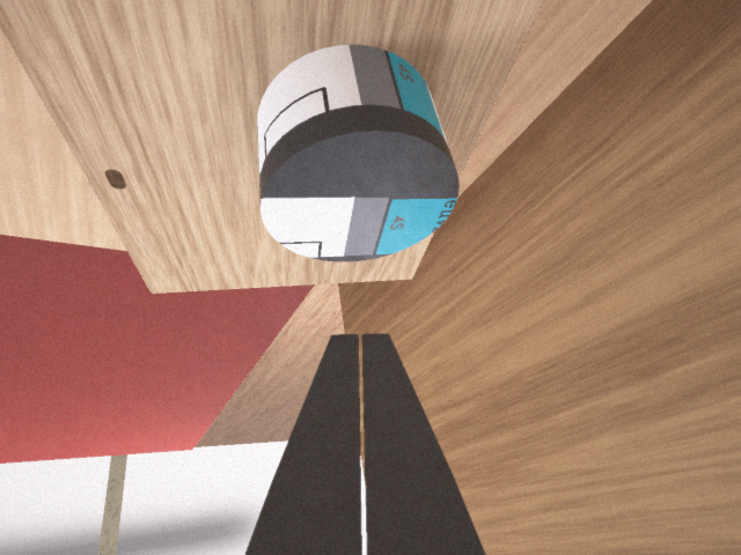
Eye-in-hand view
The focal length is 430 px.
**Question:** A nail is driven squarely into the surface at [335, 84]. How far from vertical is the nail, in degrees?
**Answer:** Around 90°

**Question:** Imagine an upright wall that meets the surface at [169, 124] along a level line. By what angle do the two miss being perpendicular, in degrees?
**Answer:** Around 0°

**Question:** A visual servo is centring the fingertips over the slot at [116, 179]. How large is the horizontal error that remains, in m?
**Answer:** Around 0.06 m

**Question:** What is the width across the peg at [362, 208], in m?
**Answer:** Around 0.05 m

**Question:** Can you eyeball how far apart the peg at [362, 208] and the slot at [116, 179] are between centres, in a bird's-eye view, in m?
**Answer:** Around 0.07 m

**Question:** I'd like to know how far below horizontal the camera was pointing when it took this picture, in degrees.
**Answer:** Around 29°

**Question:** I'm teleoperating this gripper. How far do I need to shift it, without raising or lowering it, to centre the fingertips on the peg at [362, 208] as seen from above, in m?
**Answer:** Around 0.01 m

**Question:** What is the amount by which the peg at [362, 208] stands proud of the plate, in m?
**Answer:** Around 0.03 m

